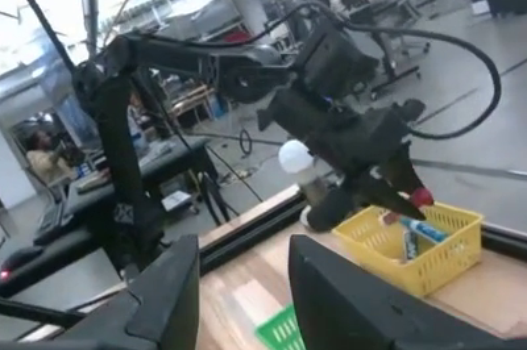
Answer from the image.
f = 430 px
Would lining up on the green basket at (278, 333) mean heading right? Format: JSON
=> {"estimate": true}
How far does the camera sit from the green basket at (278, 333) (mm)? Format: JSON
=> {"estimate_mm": 463}
